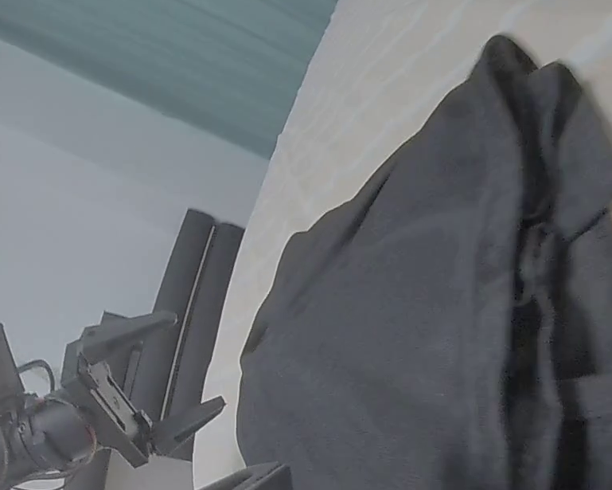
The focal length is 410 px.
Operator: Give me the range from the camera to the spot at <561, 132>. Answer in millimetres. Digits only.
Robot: 131
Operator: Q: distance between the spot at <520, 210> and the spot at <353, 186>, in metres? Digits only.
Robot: 0.237
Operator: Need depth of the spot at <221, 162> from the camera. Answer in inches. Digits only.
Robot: 94.9
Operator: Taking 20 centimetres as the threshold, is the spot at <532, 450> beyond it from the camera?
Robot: No
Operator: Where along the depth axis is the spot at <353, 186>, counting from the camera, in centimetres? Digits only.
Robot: 35.5
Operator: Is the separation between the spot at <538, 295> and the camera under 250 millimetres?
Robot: Yes
